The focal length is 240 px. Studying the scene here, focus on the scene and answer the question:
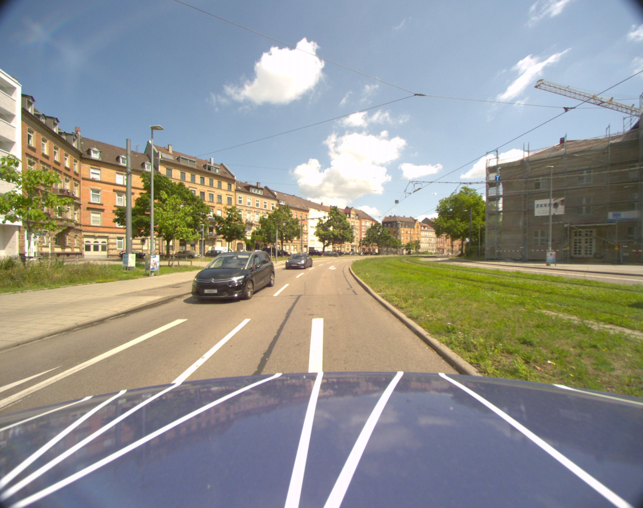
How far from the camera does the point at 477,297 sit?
7521 millimetres

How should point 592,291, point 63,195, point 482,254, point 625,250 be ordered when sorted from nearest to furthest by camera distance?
point 592,291
point 625,250
point 63,195
point 482,254

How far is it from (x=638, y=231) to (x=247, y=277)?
36.8 meters

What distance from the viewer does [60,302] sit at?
739 centimetres

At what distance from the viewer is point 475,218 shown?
5791 cm

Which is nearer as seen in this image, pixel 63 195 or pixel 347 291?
pixel 347 291

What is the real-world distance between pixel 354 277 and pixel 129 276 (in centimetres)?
1290

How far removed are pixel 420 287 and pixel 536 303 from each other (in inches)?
141

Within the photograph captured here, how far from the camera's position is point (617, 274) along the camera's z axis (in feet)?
46.1

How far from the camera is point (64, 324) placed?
5.45 metres

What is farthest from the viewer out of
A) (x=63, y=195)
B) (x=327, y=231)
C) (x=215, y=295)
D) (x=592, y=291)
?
(x=327, y=231)

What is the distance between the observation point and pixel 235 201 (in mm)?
57188

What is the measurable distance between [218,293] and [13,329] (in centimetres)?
403

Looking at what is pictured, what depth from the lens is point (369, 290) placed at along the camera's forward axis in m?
9.34

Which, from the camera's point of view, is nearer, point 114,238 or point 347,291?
point 347,291

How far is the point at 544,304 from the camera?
6.70 m

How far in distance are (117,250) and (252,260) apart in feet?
146

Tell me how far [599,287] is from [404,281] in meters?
7.57

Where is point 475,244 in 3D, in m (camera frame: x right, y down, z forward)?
(27.26, -1.70, 41.94)

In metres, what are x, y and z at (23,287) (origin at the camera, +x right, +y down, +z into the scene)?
(-11.21, 1.26, 8.84)

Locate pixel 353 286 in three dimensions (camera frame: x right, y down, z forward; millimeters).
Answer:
(1484, 1536, 11187)

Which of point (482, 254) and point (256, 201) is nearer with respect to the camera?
point (482, 254)

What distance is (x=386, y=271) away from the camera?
16915 mm
